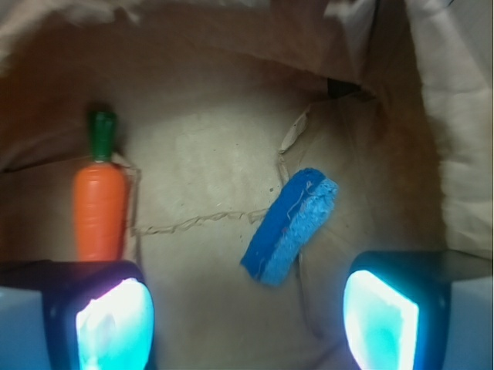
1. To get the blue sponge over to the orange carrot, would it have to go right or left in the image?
Left.
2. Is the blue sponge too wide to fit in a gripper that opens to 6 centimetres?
No.
